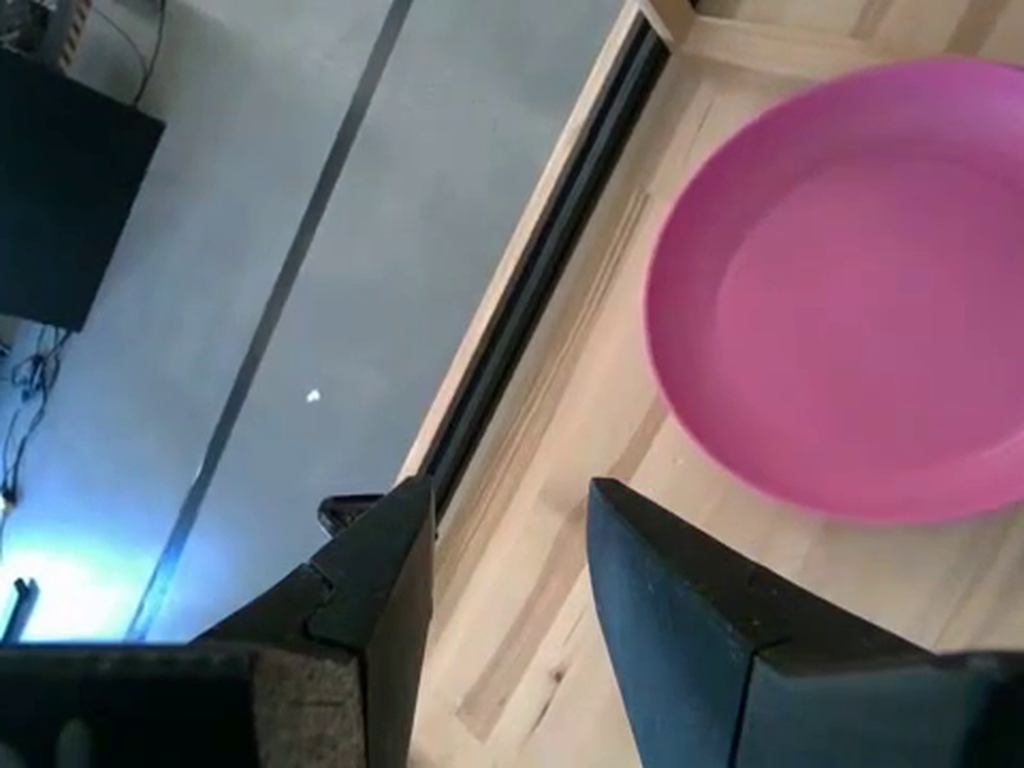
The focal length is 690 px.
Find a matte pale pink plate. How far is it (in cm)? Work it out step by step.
Location: (890, 284)
Endpoints: (889, 67), (889, 521)
Span in pixels = 521 - 67 = 454 px
Physical span ~ 19.1 cm
Depth = focal length * physical span / span in pixels = 690 * 19.1 / 454 = 29.0 cm
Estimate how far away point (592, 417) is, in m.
0.385
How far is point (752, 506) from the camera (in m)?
0.329
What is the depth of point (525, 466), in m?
0.406
